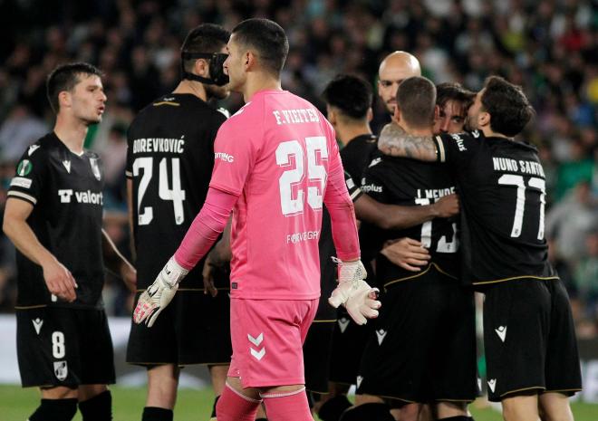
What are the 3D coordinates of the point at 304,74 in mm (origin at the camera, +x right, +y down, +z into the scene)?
(93, -2147, 34500)

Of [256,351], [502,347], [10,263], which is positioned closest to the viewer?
[256,351]

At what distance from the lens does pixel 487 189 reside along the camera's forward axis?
13.3 metres

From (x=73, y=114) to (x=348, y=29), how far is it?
69.5ft

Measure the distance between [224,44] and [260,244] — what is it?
3.22 m

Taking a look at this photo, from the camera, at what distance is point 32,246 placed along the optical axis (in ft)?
45.1

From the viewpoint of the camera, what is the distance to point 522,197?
523 inches

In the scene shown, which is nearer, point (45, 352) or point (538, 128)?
point (45, 352)

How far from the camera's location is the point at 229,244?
41.5 ft

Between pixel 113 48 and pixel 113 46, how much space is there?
0.13m

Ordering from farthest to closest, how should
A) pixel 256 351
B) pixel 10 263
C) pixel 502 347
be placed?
pixel 10 263 → pixel 502 347 → pixel 256 351

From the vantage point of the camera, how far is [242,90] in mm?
11422

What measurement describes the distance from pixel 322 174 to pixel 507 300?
2.28 metres

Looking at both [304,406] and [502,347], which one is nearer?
[304,406]

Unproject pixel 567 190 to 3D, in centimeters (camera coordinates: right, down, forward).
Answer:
(367, -27, 2986)

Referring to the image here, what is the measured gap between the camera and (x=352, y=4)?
36656 mm

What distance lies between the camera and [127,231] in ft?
95.4

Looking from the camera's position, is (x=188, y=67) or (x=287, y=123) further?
(x=188, y=67)

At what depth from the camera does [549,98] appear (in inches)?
1291

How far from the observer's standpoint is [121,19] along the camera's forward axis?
126 ft

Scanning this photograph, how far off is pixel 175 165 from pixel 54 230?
1.40m

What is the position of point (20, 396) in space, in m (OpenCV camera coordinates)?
(-2.96, 1.97, 23.20)

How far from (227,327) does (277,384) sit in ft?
9.20
